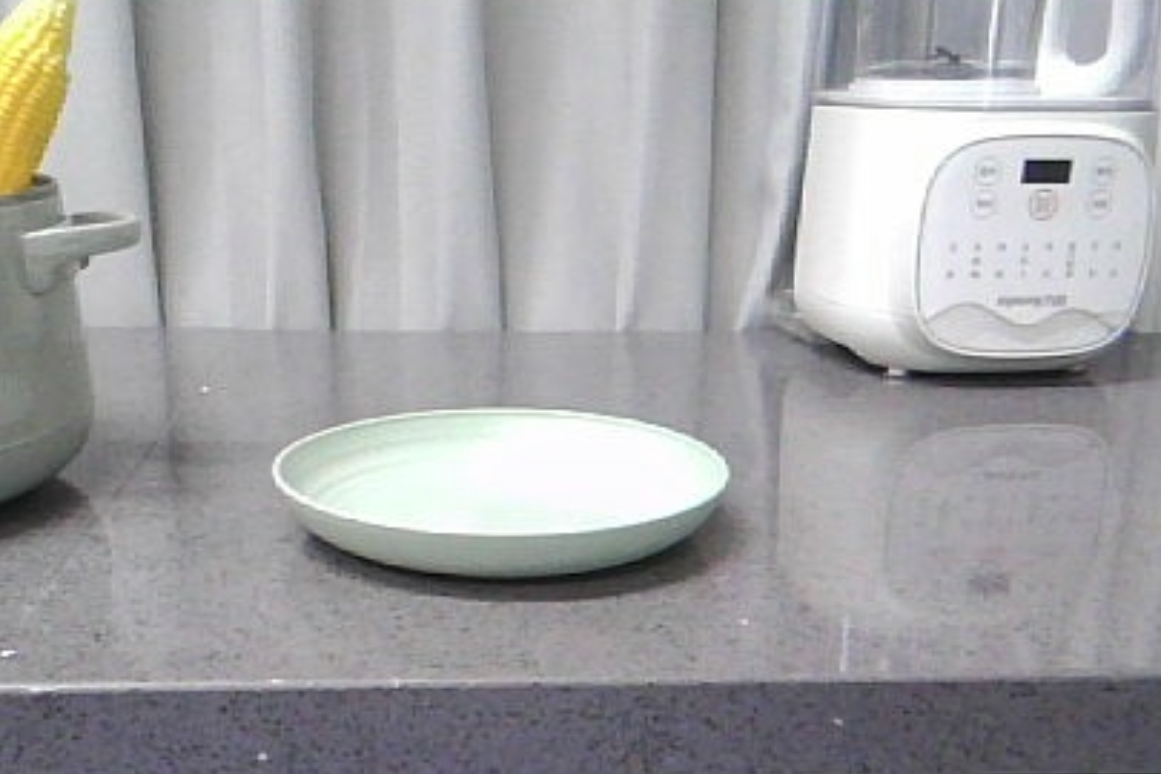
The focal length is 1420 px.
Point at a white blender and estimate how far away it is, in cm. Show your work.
Location: (978, 176)
Edges: (807, 158), (1151, 170)
Size in the image = sqrt((1151 - 807)^2 + (170 - 158)^2) = 344 px
Physical size: about 21.6 cm
Depth = focal length * physical size / size in the image = 1420 * 21.6 / 344 = 89.2 cm
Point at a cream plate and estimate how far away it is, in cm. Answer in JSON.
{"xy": [462, 491], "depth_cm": 67.5}
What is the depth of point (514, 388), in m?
0.92
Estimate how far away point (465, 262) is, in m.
1.08
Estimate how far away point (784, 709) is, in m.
0.50
